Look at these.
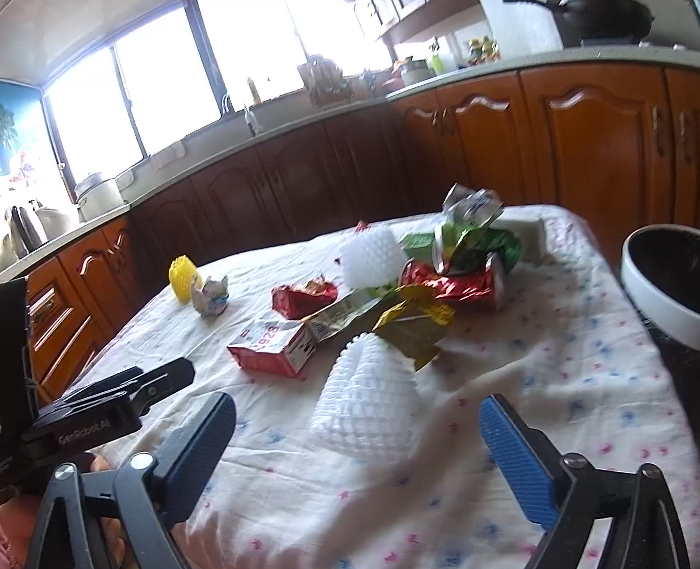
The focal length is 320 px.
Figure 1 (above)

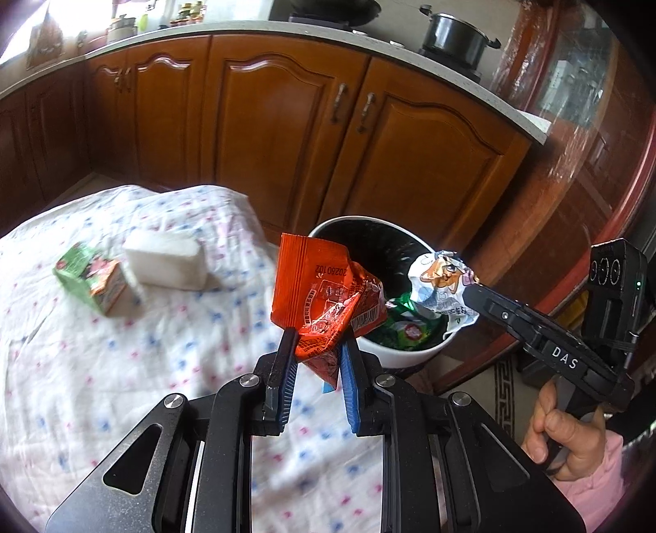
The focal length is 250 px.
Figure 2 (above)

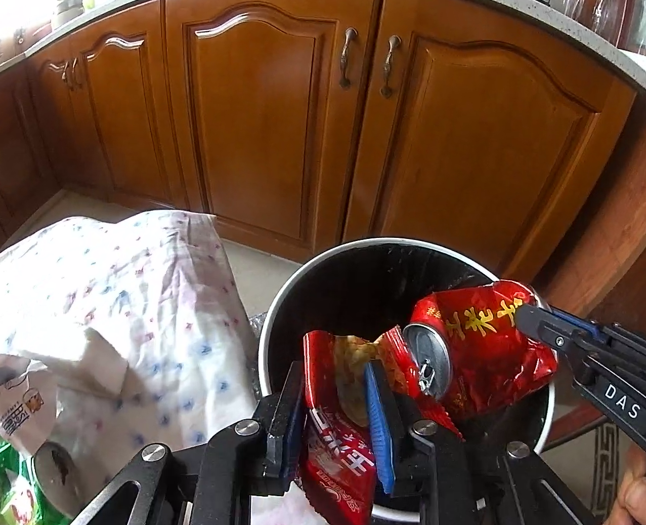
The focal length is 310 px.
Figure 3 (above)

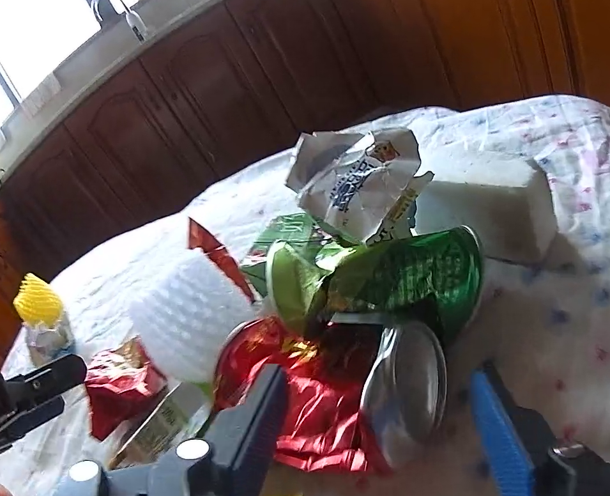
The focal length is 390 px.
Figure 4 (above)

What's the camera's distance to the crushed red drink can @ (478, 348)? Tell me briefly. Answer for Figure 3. Looks like 0.5 feet.
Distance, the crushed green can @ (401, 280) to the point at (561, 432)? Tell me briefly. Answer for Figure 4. Looks like 0.3 feet.
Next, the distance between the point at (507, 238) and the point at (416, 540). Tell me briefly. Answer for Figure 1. It comes to 0.8 feet.
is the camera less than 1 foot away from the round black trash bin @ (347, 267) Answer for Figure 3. Yes
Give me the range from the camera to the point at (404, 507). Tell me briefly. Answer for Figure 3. 0.4 feet or so.
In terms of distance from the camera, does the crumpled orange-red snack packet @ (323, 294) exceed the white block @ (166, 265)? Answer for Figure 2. No
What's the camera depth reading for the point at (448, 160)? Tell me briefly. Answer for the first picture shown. It's about 3.9 feet away.
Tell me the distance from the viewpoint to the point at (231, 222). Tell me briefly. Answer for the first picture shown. The depth is 4.7 feet.
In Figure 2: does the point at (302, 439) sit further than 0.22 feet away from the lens Yes
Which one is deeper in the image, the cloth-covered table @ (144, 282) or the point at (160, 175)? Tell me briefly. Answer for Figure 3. It's the point at (160, 175).
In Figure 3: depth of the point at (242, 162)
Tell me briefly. I'd say 2.1 feet.
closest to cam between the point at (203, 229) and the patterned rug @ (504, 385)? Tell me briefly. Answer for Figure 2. The point at (203, 229) is the nearer one.
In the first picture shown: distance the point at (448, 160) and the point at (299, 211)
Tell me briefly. Somewhere around 2.4 feet.
